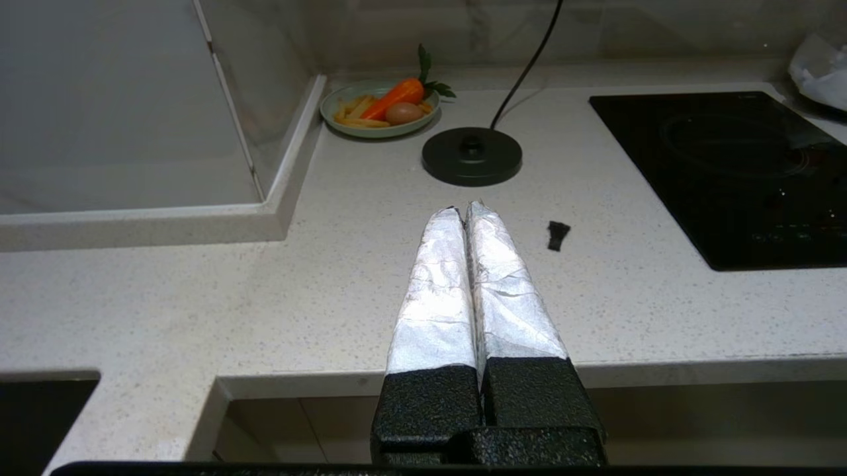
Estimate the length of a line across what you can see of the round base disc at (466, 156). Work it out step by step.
Actual size ≈ 14.0 cm
Endpoints: (422, 156), (521, 156)
Size in pixels = 521 − 422 = 99 px
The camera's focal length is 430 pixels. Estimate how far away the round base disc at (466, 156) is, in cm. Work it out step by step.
Depth = focal length × actual size ÷ size in pixels = 430 × 14.0 ÷ 99 = 60.8 cm
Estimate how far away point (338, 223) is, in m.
0.527
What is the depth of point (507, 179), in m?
0.587
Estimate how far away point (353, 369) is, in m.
0.375
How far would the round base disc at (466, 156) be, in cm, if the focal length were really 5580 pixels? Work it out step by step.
Depth = focal length × actual size ÷ size in pixels = 5580 × 14.0 ÷ 99 = 789.1 cm
